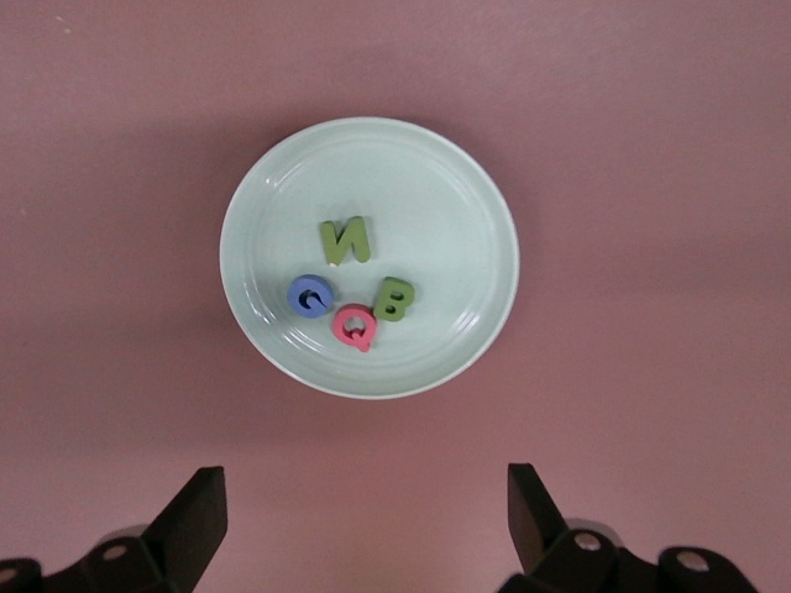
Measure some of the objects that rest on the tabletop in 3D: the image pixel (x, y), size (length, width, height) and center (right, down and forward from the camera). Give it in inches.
light green plate: [436, 221]; [7.6, 7.6, 0.9]; [-0.7, -0.8, 13.0] in

